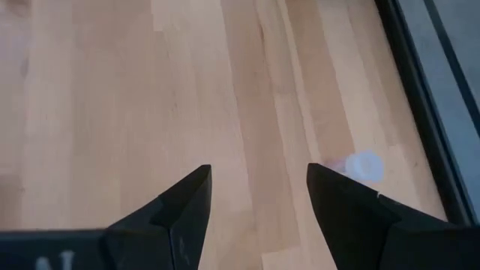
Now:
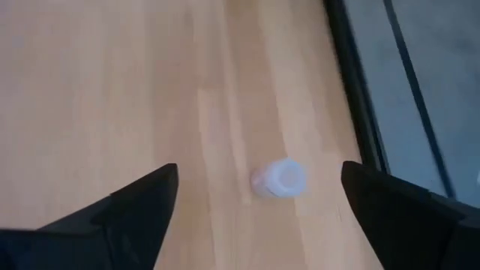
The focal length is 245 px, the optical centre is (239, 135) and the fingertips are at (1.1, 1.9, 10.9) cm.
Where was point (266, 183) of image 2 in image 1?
[347, 173]
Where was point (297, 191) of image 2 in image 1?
[374, 176]
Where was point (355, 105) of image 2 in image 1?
[416, 101]
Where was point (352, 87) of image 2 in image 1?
[412, 84]
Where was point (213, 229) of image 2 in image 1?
[297, 214]
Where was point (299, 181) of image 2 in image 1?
[374, 169]
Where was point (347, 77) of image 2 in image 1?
[406, 75]
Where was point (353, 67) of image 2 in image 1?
[413, 66]
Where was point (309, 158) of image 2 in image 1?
[375, 151]
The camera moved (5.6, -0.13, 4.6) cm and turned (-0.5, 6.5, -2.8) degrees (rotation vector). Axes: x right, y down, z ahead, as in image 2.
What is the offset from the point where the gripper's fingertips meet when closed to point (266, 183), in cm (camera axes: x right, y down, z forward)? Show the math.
In image 1: (347, 173)
Lens distortion: small
Without the rotation = (347, 173) rotated by (0.5, -6.5, 2.8) degrees = (313, 174)
Shift in x = 313 - 266 = 47 px
Pixels from centre = 313 - 239 = 74 px
Depth = (focal length * move right - pixels from centre * move ahead) / shift = (245 * 5.6 - 74 * 4.6) / 47 = (1372 - 340.4) / 47 = 1031.6 / 47 = 21.9 cm
Right of the camera = (x - centre x) * depth / focal length = (266 - 239) * 21.9 / 245 = 2.4 cm
Down from the camera = (y - centre y) * depth / focal length = (183 - 135) * 21.9 / 245 = 4.3 cm
Offset = (right, down, depth) - fingertips = (2.4, 4.3, 21.9) - (1.1, 1.9, 10.9) = (1.3, 2.4, 11.0) cm
If I closed now, would that point be between the fingertips? no
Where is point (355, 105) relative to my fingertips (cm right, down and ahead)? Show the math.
In image 1: (416, 101)
Lens distortion: small, but the shift is too small to rely on once the turn is undone
Estimated depth ~ 30.8 cm
Right of the camera ~ 14.8 cm
Down from the camera ~ -3.8 cm
Offset = (right, down, depth) - fingertips = (14.8, -3.8, 30.8) - (1.1, 1.9, 10.9) = (13.7, -5.7, 19.9) cm
If I closed now, would that point be between the fingertips? no
